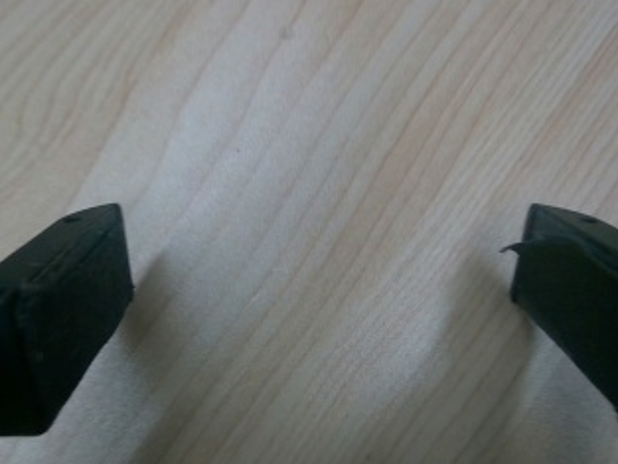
Quick one: the spot at 249,318 nearer the lens than the spot at 52,46? Reply YES or NO.
YES
Of the spot at 601,303 and the spot at 293,133, which has the smaller depth?
spot at 601,303
Depth to the spot at 182,60, please. Answer in cm. Digits only.
12.1
What's the range from the camera to the spot at 291,251 in cm? Digits only.
10.3
Tell me if the spot at 231,153 is beyond 20 cm from the camera. Reply YES or NO.
NO
What's the straight distance from the spot at 182,60 over to the spot at 293,133 in cm? Digits only.
4.0
